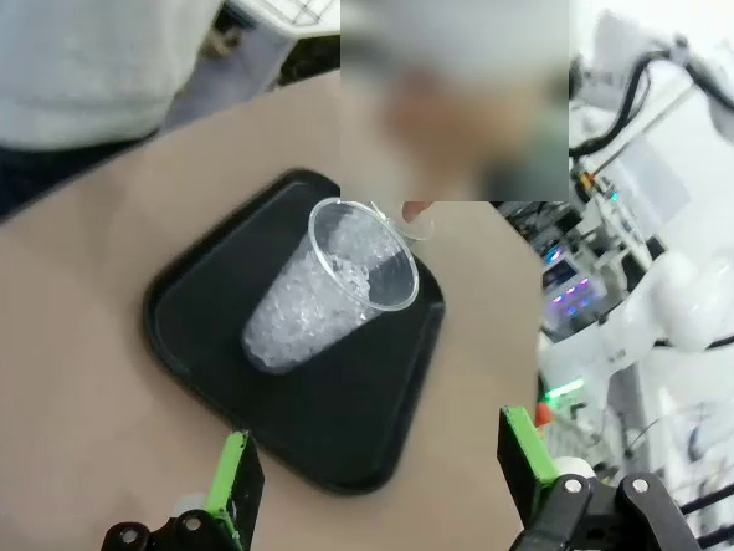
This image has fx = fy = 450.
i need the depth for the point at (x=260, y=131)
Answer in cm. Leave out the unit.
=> 56
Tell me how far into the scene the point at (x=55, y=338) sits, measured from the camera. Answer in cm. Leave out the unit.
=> 27
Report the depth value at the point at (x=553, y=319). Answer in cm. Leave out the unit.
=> 284
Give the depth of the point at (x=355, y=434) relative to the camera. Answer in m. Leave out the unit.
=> 0.40
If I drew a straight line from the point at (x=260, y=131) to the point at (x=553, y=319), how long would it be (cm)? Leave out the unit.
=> 272
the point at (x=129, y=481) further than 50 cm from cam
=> Nope.
